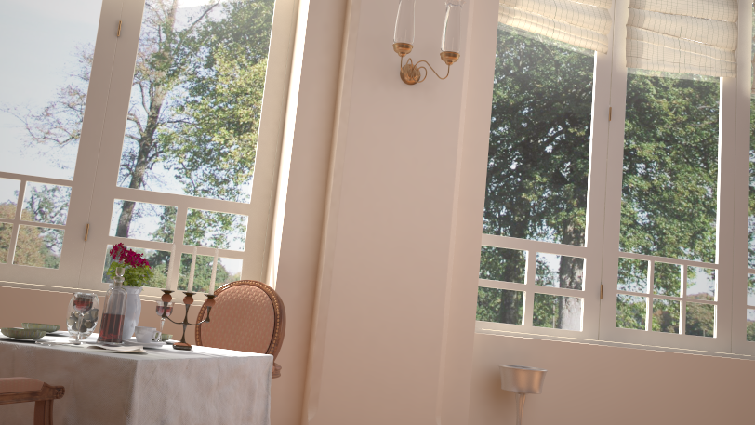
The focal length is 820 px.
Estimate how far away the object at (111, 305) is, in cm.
240.9
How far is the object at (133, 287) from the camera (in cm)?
255.3
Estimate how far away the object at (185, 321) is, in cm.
257.2
